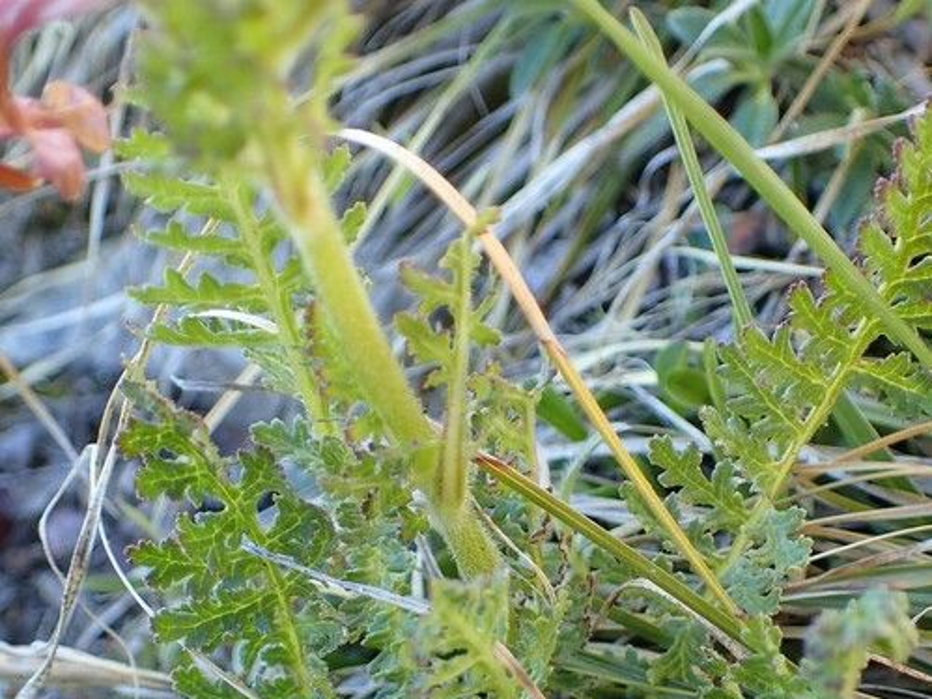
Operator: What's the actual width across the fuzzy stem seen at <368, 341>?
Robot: 0.5 cm
